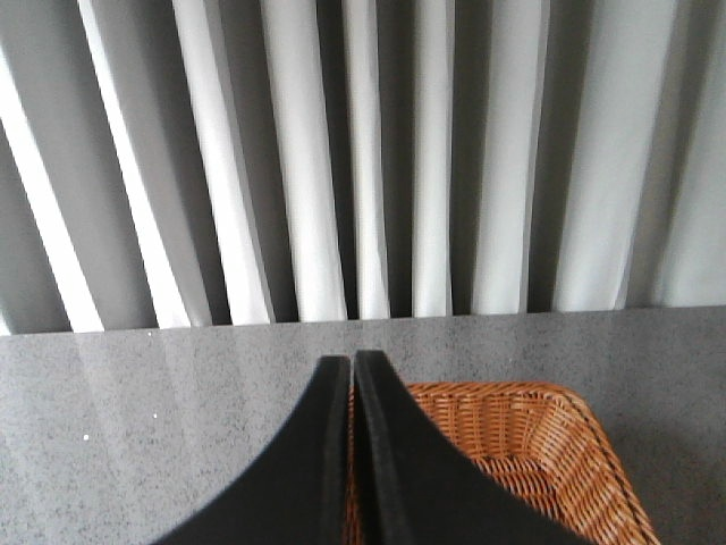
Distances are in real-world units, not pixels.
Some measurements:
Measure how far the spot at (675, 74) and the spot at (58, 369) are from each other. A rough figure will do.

About 77 cm.

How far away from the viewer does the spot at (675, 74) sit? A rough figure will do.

It's about 60 cm away.

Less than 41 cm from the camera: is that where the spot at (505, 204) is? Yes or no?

no

